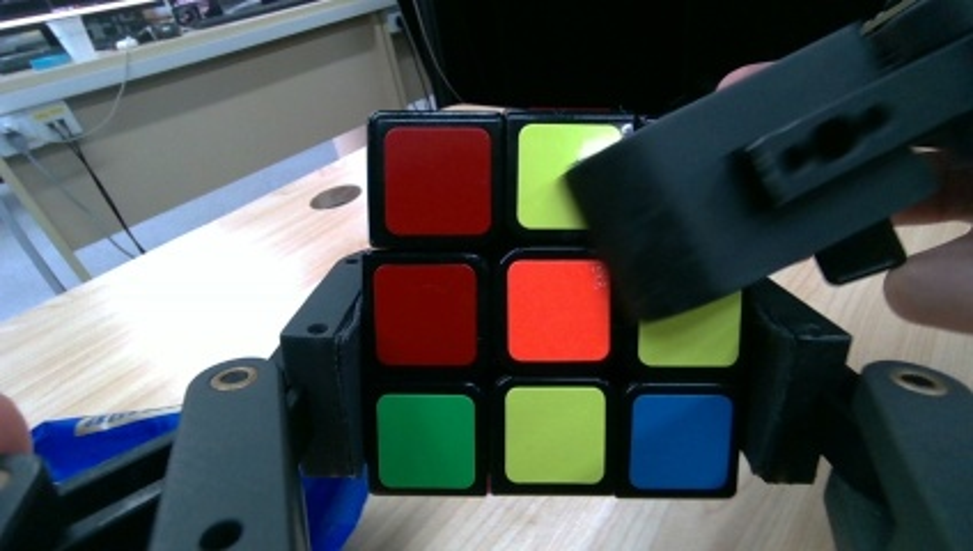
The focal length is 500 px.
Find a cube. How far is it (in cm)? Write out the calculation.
Position in the image: (549, 311)
Edge pixels: (550, 493), (553, 114)
Size in the image = √((553 − 550)² + (493 − 114)²) = 379 px
Physical size ≈ 6.0 cm
Distance = focal length × physical size ÷ size in the image = 500 × 6.0 ÷ 379 = 7.9 cm
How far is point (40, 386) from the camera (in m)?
0.30
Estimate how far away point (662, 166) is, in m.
0.08
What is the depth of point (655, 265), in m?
0.07
